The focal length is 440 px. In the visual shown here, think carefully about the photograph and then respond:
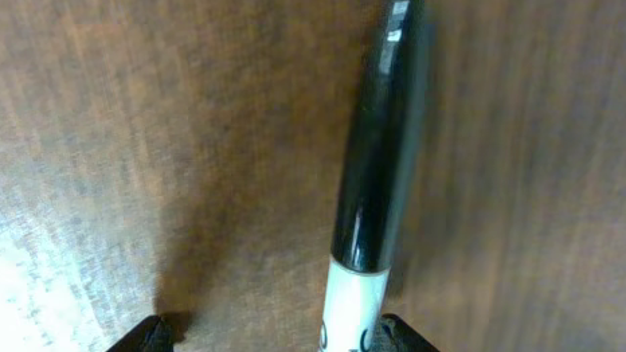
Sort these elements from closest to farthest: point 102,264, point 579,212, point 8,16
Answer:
point 8,16
point 102,264
point 579,212

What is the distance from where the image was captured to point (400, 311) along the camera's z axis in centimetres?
11.5

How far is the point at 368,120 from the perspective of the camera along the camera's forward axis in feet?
0.270

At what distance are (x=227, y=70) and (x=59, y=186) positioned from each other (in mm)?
40

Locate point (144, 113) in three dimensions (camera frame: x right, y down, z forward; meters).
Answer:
(-0.032, -0.012, 0.081)

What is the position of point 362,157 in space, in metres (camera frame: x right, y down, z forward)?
(0.009, -0.003, 0.084)

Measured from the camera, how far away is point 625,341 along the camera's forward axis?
0.141 metres

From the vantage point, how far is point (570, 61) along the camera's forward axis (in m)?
0.098

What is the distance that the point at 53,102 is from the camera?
0.076 meters

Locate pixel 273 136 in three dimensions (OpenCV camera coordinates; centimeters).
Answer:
(-0.8, -0.8, 8.9)

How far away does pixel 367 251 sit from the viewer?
0.287 feet

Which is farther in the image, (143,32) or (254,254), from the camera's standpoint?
(254,254)

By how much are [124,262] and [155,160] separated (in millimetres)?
25

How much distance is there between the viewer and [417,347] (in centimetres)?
7.6

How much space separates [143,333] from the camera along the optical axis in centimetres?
7.9

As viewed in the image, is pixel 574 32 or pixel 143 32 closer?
pixel 143 32

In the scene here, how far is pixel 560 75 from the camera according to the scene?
0.099 metres

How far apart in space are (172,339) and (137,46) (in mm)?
65

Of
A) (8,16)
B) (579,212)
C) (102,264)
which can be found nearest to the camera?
(8,16)

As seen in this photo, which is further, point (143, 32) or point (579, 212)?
point (579, 212)

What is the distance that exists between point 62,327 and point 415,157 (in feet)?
0.289

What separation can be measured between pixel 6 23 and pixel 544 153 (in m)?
0.114
